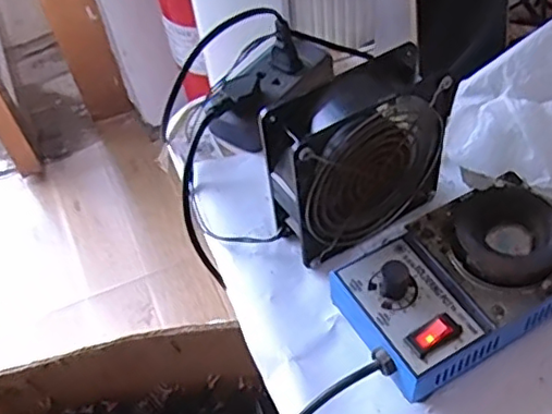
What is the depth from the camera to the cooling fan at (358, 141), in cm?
43.5
